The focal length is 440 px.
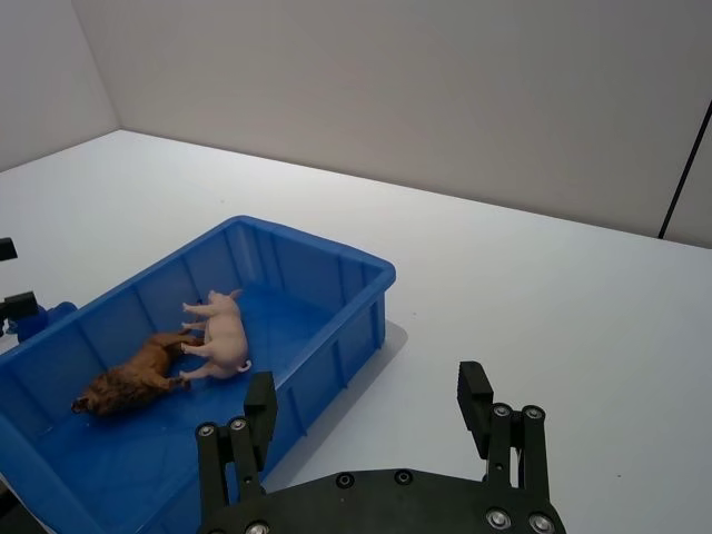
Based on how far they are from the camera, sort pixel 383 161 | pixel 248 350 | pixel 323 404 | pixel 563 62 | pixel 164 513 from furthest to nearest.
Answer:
pixel 383 161 → pixel 563 62 → pixel 248 350 → pixel 323 404 → pixel 164 513

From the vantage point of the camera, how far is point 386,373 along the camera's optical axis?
0.338 m

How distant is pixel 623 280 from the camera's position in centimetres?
39.8

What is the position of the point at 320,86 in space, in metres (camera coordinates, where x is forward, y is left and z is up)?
(0.590, 0.044, 0.245)

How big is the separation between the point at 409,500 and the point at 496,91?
0.462 meters

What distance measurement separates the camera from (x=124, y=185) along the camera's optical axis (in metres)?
0.673

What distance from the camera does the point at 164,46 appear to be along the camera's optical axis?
71.9 cm

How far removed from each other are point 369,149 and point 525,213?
0.736 feet

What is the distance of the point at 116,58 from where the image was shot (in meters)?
0.810

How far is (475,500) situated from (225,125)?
0.744 m

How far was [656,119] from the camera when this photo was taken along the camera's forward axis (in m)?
0.402

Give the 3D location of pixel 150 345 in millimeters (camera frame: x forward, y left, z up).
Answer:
(340, 158, -61)

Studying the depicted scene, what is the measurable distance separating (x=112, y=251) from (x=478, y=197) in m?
0.451

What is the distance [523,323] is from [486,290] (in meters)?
0.049

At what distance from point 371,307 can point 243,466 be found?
0.655ft

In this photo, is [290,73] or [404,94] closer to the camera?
[404,94]

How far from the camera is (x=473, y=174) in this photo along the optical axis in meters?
0.539

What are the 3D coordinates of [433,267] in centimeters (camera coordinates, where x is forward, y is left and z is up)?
(44.2, -8.0, 0.0)

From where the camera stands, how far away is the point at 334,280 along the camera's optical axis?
37.3 cm

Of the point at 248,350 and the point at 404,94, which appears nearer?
the point at 248,350

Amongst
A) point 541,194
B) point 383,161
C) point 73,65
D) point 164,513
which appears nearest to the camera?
point 164,513

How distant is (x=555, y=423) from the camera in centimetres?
29.2

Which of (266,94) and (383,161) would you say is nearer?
(383,161)
